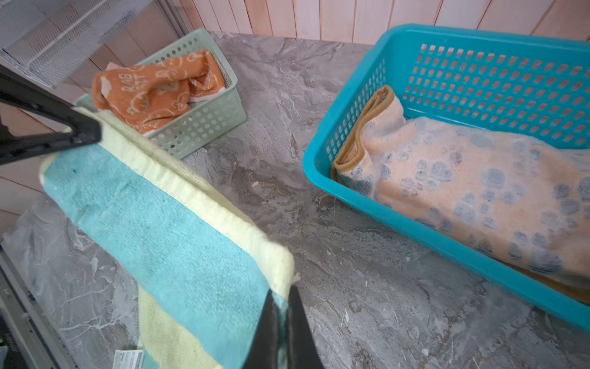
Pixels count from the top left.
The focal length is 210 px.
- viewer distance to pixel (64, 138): 14.7 centimetres
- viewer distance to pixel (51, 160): 16.0 centimetres
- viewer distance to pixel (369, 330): 23.2 centimetres
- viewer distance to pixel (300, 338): 6.5 centimetres
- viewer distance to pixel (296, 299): 8.2 centimetres
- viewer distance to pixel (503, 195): 23.7 centimetres
